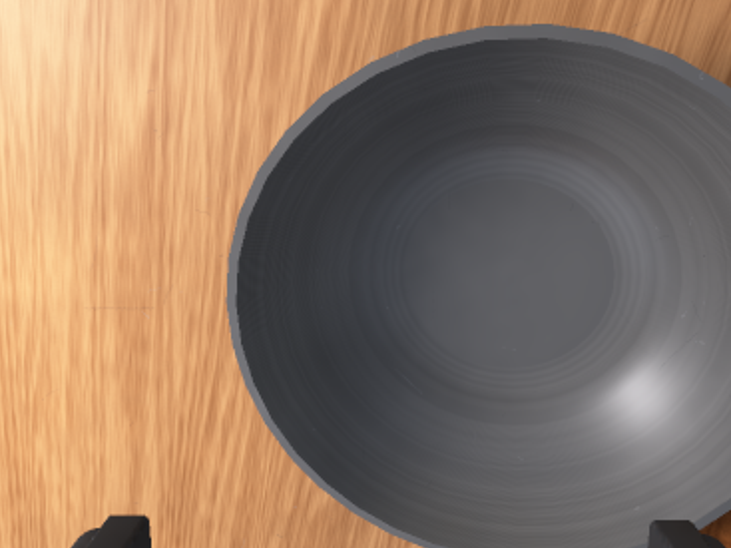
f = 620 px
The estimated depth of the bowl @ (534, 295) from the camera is 21 centimetres.
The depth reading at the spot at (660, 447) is 19 centimetres.
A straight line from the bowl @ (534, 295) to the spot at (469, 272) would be 2 centimetres long.
